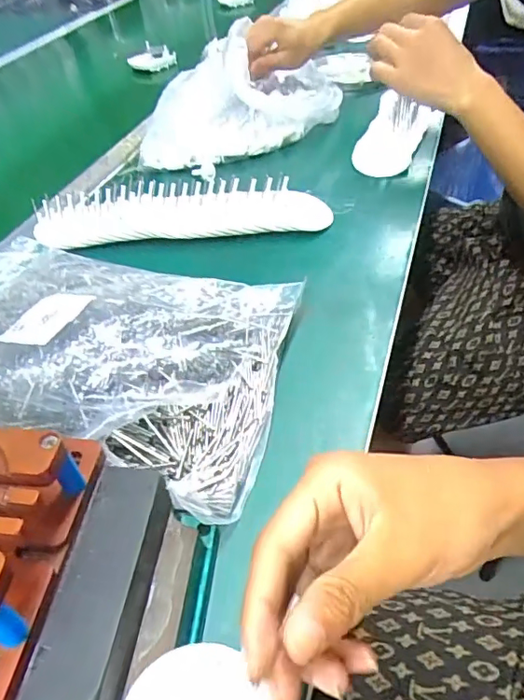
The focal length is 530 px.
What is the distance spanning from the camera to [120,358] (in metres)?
0.334

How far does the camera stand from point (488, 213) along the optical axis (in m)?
0.815

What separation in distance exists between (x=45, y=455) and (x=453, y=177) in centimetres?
144.2

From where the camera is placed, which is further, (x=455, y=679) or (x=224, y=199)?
(x=224, y=199)

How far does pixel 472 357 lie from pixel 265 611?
518 millimetres

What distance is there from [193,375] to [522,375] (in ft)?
1.575

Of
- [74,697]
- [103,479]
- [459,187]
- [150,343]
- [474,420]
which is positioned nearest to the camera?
[74,697]

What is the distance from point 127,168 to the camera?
61.7 cm

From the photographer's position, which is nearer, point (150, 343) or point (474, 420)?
point (150, 343)

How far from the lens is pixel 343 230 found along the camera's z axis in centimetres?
49.9

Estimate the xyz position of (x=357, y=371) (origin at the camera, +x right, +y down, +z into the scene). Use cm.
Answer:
(6.7, 1.5, 37.4)

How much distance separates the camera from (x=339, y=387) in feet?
1.201

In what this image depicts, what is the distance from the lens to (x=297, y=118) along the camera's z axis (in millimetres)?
646

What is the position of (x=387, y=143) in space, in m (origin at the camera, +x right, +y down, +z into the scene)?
(0.156, -0.257, 0.660)

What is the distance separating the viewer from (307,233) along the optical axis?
1.639ft

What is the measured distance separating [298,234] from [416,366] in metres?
0.277

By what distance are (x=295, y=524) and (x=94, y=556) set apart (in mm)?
85

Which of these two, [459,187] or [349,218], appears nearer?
[349,218]

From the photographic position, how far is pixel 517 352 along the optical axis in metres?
0.656

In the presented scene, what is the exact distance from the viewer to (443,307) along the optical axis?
73.1cm

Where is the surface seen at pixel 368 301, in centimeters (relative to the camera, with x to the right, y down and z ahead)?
(8.5, -3.8, 42.4)

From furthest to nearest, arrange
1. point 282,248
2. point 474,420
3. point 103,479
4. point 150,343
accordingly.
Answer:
point 474,420 → point 282,248 → point 150,343 → point 103,479

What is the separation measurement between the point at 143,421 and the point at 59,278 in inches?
6.51
